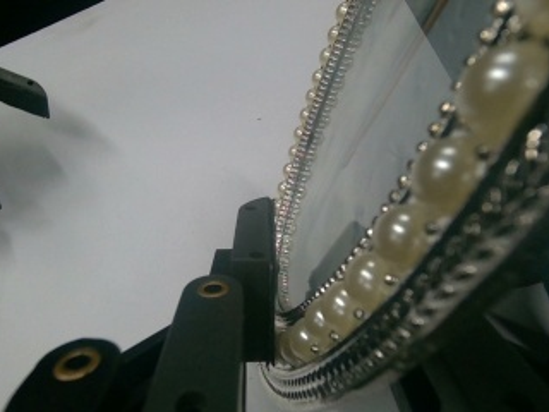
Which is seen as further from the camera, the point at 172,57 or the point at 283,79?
the point at 172,57

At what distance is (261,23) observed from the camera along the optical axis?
1.065 feet

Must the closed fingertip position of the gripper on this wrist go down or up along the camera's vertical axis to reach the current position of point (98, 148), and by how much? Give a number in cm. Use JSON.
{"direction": "up", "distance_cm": 4.5}

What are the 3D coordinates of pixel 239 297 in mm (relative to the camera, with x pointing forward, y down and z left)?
(66, 16, 6)

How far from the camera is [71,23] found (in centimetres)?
38.8

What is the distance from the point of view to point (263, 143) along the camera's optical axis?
22.3 centimetres

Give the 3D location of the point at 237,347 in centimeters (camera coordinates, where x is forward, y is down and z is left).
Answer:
(5.4, 2.1, 0.5)

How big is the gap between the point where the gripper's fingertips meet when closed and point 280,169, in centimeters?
9.8

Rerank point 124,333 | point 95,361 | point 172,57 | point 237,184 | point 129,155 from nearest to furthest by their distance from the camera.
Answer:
point 95,361 < point 124,333 < point 237,184 < point 129,155 < point 172,57

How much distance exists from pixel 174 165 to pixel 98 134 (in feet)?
0.243

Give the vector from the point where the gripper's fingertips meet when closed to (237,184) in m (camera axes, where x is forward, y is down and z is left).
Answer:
(0.092, -0.018, 0.027)

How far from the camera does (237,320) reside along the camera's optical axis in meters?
0.060

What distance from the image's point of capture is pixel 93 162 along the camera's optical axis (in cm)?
23.7

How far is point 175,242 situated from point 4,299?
0.088 metres

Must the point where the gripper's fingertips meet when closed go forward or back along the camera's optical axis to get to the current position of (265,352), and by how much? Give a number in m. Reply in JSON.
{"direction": "back", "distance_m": 0.035}

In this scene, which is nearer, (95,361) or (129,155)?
(95,361)

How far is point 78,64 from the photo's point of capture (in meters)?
0.326

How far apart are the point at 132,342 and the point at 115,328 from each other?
1.2 cm

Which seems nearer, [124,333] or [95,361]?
[95,361]

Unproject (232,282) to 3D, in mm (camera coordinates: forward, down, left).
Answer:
(71, 14, 8)

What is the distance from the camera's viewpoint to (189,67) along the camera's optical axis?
294mm

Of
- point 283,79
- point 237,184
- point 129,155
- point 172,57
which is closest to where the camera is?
point 237,184

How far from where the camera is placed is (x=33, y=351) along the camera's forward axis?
0.524 feet

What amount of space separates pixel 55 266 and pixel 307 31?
24.8 cm

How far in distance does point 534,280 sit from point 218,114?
0.195m

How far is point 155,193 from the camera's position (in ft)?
0.691

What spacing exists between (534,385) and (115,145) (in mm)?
249
